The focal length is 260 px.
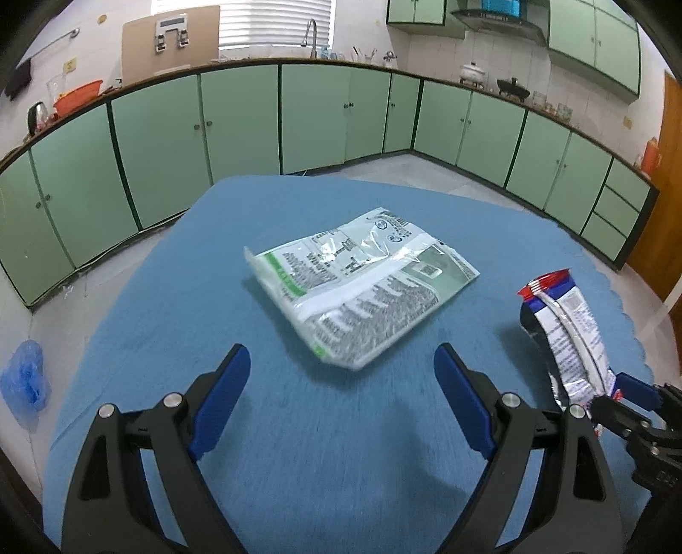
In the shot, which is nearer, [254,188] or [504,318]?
[504,318]

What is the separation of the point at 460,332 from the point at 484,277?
74 mm

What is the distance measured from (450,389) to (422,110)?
2477 mm

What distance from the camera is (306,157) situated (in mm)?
1504

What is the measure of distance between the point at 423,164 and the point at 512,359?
221.7cm

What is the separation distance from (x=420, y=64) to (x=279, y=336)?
10.364 ft

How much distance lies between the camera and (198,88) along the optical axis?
0.821 metres

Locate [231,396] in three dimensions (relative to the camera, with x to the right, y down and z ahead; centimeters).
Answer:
(-4.4, 4.5, 8.8)

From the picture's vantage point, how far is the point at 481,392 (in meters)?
0.074

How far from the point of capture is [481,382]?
7.9 cm

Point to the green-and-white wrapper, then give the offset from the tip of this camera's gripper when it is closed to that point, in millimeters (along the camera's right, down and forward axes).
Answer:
(362, 283), offset (13, -33, 44)

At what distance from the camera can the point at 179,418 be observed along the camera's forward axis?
0.061 meters

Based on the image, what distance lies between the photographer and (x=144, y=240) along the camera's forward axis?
3.471ft

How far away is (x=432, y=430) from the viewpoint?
121mm

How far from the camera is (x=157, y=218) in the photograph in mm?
1062

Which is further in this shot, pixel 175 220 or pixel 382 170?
pixel 382 170

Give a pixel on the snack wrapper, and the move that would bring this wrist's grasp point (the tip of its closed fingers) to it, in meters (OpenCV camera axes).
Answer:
[567, 328], offset (0.145, -0.004, -0.009)

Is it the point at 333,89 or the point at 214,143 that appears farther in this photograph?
the point at 333,89

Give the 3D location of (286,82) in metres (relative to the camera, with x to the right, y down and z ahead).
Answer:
(-0.310, -1.070, 1.091)
